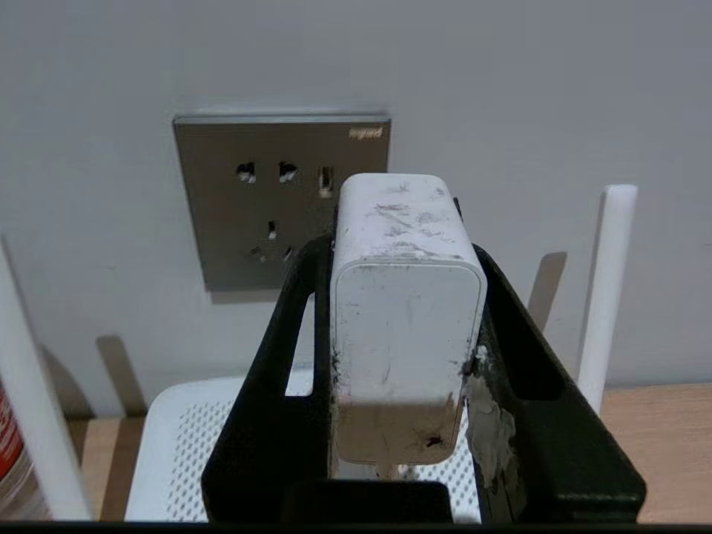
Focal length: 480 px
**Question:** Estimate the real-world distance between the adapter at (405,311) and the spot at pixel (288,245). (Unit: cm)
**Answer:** 15.4 centimetres

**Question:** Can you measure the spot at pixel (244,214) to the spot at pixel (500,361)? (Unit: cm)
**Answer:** 16.3 centimetres

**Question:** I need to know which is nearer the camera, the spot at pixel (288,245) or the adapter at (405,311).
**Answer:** The adapter at (405,311)

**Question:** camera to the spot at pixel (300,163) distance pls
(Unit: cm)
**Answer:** 21.3 centimetres

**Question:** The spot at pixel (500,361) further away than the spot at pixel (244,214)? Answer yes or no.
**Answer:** No

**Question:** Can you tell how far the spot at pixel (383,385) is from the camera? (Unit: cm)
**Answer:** 10.1 centimetres

